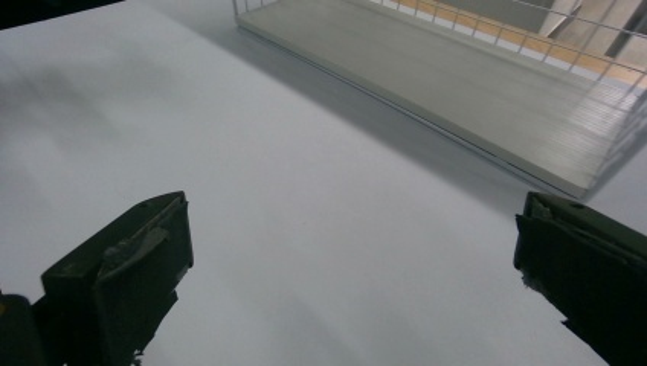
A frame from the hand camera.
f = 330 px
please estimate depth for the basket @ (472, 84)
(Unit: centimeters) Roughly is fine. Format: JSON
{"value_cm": 30}
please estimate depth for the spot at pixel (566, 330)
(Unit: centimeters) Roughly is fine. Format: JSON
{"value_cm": 18}
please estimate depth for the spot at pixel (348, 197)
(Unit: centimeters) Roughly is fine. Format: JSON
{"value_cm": 24}
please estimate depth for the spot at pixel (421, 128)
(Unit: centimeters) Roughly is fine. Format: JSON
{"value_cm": 29}
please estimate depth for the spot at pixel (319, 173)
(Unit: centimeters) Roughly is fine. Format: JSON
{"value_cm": 25}
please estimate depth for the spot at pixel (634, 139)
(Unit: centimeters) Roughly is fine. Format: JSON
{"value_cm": 26}
